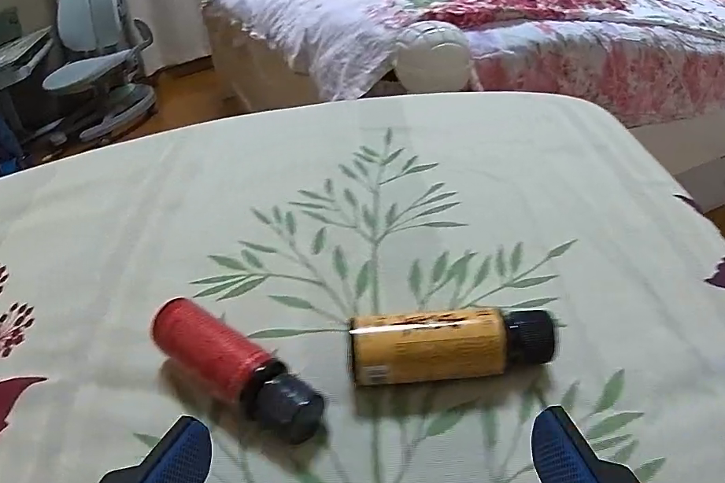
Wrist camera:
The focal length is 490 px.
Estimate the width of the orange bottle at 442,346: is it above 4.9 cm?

No.

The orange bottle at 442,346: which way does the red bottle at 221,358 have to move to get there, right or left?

Right.

